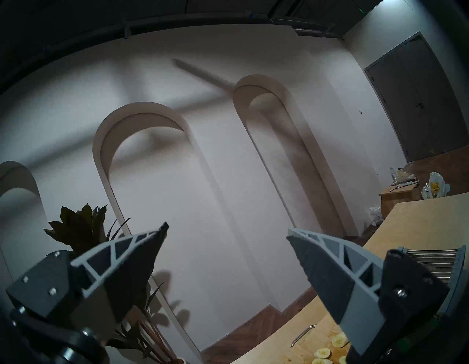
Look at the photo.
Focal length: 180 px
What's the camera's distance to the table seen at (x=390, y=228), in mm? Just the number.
650
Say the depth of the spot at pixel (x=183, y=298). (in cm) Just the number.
141.3
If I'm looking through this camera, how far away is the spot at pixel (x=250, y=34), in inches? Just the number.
79.4
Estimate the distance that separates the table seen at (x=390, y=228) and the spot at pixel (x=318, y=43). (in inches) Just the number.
145.8
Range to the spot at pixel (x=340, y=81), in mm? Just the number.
2833
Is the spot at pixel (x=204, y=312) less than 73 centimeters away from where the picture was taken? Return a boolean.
False
